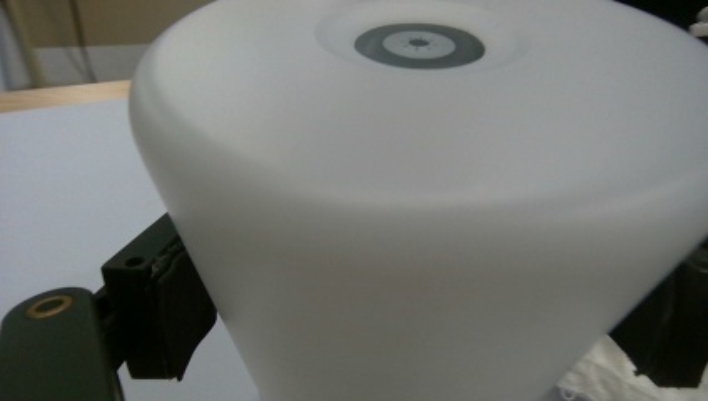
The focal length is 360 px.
depth check: point (x=49, y=234) vs point (x=117, y=266), which is farther Answer: point (x=49, y=234)
distance camera point (x=101, y=244)
[mm] Number only. Answer: 200
Say whether point (x=147, y=303) sits closer to the lens than point (x=89, y=226) does. Yes or no? Answer: Yes
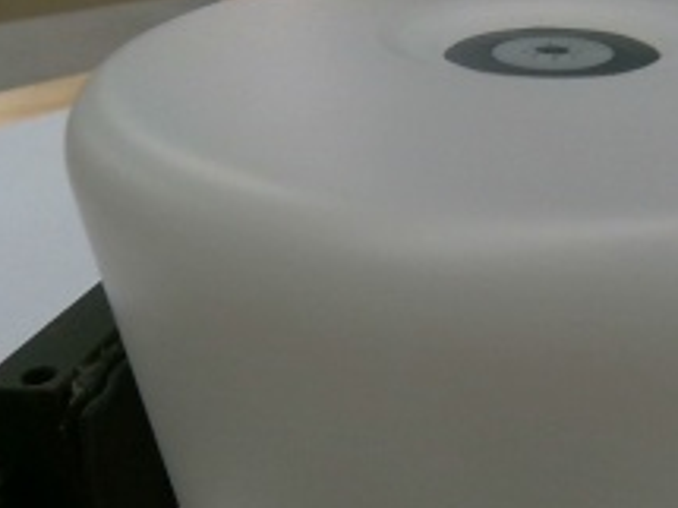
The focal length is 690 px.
depth check: point (x=45, y=351) vs point (x=430, y=481), which is farther Answer: point (x=45, y=351)
distance camera point (x=45, y=446)
[mm] Number only. Answer: 74
Say whether point (x=506, y=452) sits closer to the lens than point (x=127, y=7) does. Yes or no? Answer: Yes
